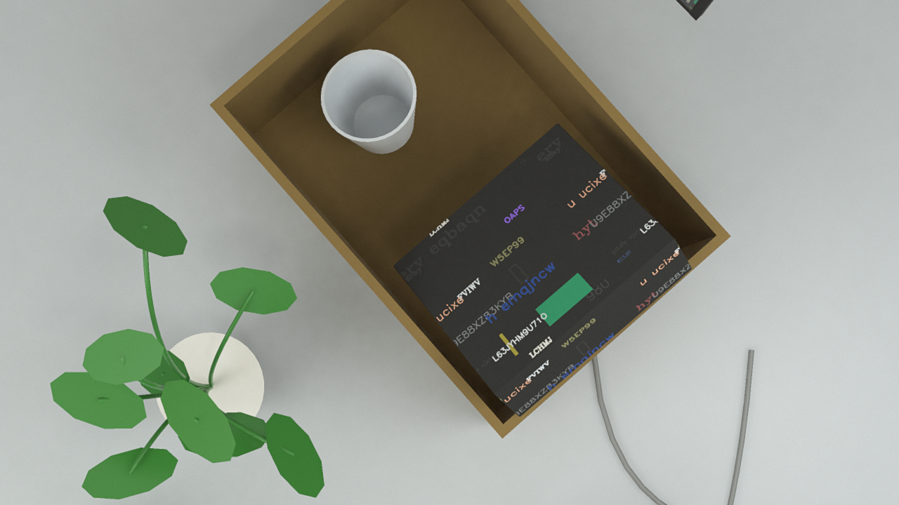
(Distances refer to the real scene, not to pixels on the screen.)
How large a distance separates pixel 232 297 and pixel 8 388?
31.0 cm

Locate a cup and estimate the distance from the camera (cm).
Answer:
[371,100], 124.6 cm

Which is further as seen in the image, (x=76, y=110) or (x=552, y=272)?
(x=76, y=110)

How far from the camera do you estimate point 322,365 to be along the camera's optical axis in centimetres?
127.3

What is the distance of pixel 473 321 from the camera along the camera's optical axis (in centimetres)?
109.1

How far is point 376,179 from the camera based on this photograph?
1.281 m

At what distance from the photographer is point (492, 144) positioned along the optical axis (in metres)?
1.283

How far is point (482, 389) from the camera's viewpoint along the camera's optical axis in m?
1.268

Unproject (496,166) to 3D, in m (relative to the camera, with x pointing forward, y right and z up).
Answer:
(1.281, 0.047, 0.085)

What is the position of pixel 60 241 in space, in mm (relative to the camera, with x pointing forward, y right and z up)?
(1282, -383, 11)

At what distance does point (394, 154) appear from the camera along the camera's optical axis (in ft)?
4.208

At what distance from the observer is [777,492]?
1.263m

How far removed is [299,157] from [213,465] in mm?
313

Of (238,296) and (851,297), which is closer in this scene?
(238,296)

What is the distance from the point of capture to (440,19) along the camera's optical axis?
4.234ft

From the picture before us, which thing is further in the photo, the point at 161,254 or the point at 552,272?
the point at 552,272

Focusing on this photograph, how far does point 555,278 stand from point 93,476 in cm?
40.8

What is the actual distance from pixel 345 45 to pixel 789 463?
0.592 meters
